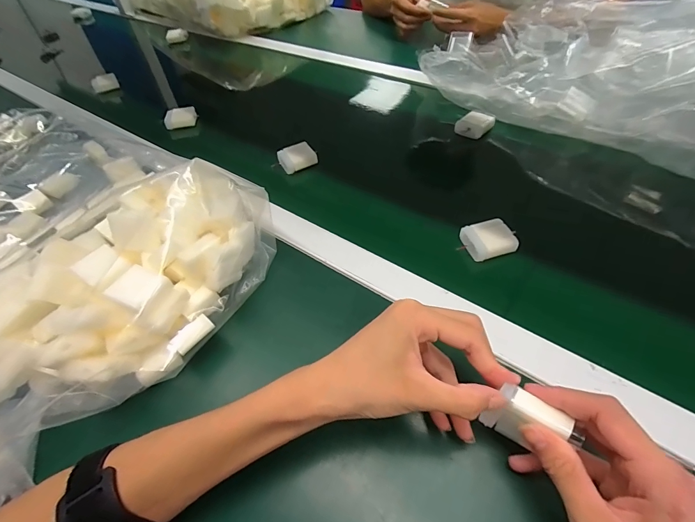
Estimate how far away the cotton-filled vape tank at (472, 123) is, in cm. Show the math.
Opposite edges: (454, 124), (494, 124)
Physical size ~ 6.2 cm
Size in the image = 494 - 454 = 40 px
Focal length ~ 360 px
Depth = focal length * physical size / size in the image = 360 * 6.2 / 40 = 55.8 cm
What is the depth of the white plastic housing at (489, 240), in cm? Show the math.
Opposite edges: (464, 247), (514, 232)
Physical size ~ 5.7 cm
Size in the image = sqrt((514 - 464)**2 + (247 - 232)**2) = 52 px
Depth = focal length * physical size / size in the image = 360 * 5.7 / 52 = 39.5 cm
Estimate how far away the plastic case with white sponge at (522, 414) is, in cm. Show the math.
Opposite edges: (499, 391), (584, 439)
Physical size ~ 6.5 cm
Size in the image = sqrt((584 - 499)**2 + (439 - 391)**2) = 98 px
Depth = focal length * physical size / size in the image = 360 * 6.5 / 98 = 23.9 cm
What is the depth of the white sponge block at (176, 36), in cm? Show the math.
Opposite edges: (165, 37), (188, 34)
Physical size ~ 6.3 cm
Size in the image = sqrt((188 - 165)**2 + (37 - 34)**2) = 23 px
Depth = focal length * physical size / size in the image = 360 * 6.3 / 23 = 98.6 cm
